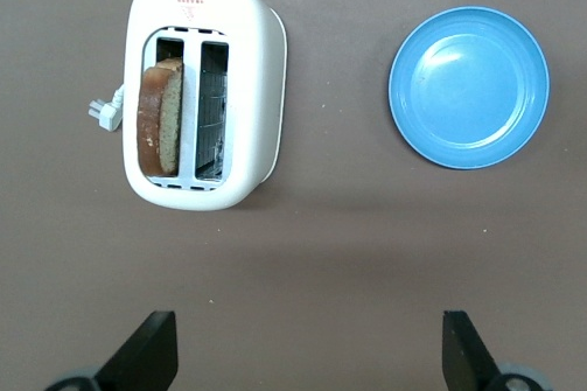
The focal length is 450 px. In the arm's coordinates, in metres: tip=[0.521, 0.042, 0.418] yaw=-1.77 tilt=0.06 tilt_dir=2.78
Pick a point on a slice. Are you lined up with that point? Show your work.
Slice: at (161, 92)
Where the gripper would land: (335, 148)
Error right in the picture ≈ -0.140 m
Error up in the picture ≈ 0.080 m
Picture right, in the arm's axes = (cos(yaw), sin(yaw)) = (cos(-1.77), sin(-1.77)) = (-0.198, -0.980)
Picture up, in the arm's axes = (-sin(yaw), cos(yaw)) = (0.980, -0.198)
Move = error right × picture right + error up × picture up = -0.140 × (-0.198, -0.980) + 0.080 × (0.980, -0.198) = (0.106, 0.121) m
Target = tip + move = (0.521, 0.042) + (0.106, 0.121) = (0.627, 0.163) m
Length of the move = √(0.106² + 0.121²) = 0.161 m
Lined up (within 0.02 m)? 0.161 ≥ 0.02, so no
